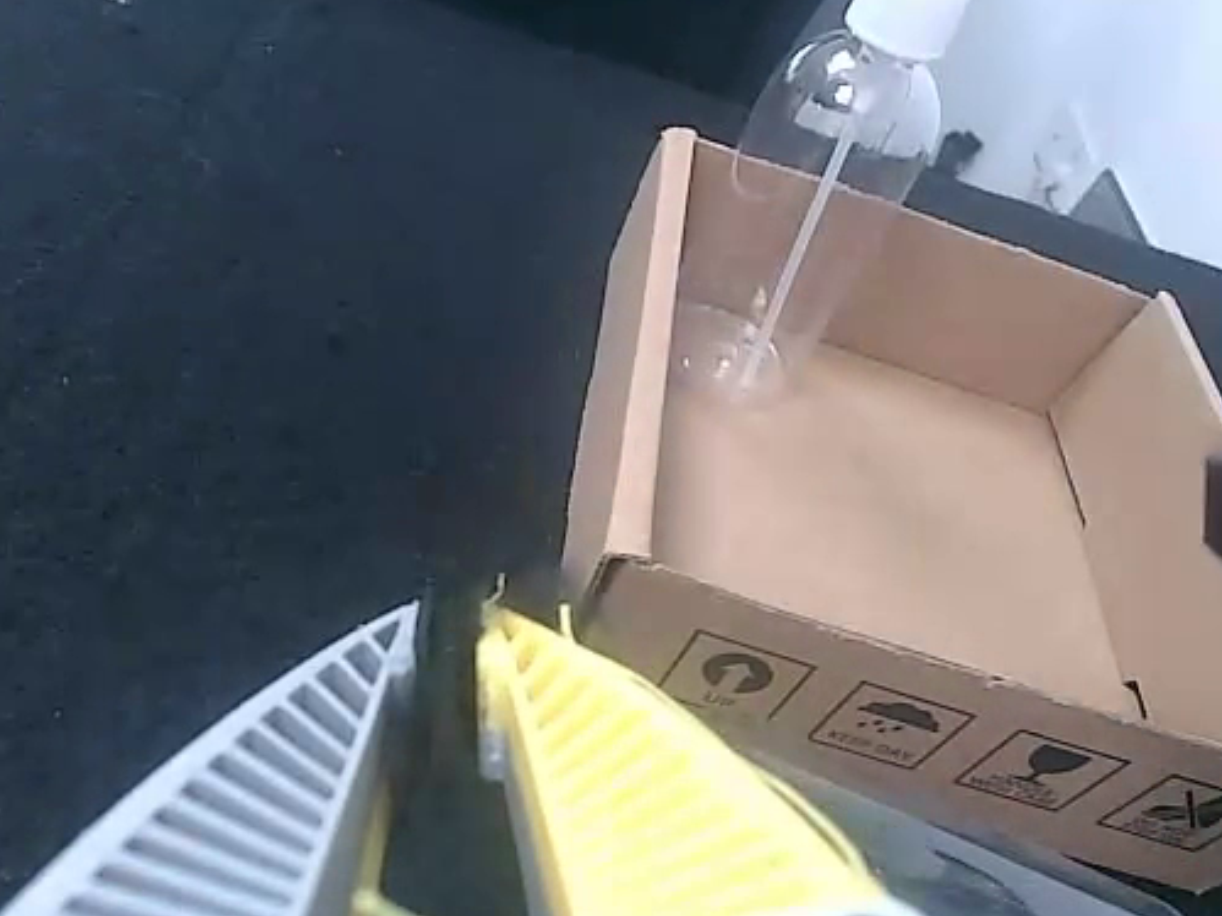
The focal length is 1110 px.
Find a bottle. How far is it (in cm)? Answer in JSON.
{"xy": [848, 116], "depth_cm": 25.6}
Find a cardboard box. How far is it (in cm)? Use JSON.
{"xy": [929, 576], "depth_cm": 28.5}
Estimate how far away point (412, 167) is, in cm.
34.4
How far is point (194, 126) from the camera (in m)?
0.330
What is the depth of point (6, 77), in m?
0.322
